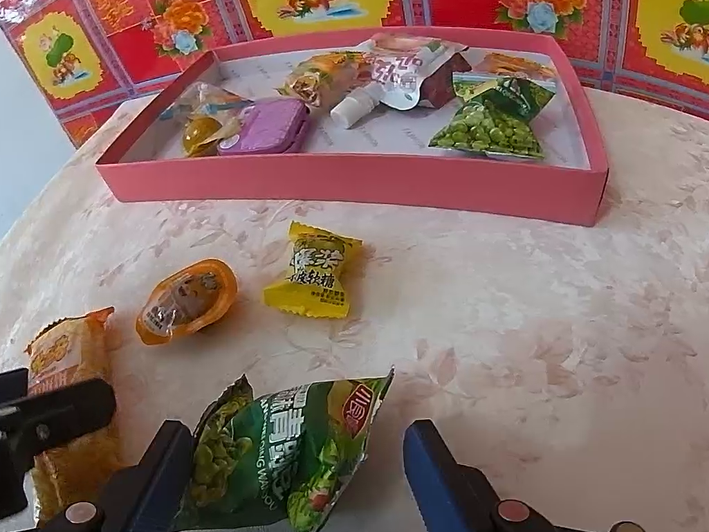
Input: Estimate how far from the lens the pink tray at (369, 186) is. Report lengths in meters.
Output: Approx. 0.188m.
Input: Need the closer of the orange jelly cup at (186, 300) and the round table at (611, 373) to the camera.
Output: The round table.
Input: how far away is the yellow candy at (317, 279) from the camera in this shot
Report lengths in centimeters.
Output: Approx. 15.8cm.
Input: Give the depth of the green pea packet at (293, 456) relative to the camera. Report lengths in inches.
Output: Approx. 4.2in.
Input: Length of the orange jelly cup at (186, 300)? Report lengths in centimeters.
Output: Approx. 4.8cm.
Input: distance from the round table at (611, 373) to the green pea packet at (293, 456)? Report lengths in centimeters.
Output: Approx. 11.7cm.
